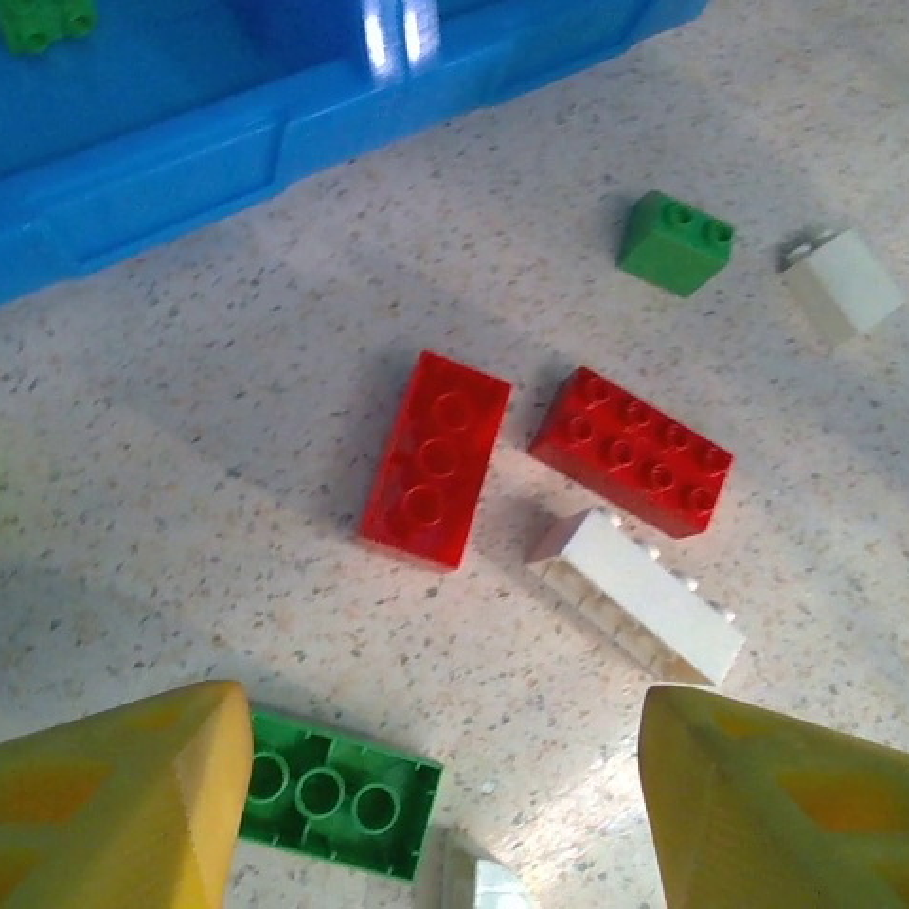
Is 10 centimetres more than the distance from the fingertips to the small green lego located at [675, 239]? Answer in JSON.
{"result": false}

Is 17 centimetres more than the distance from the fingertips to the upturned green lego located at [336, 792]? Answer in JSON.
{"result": true}

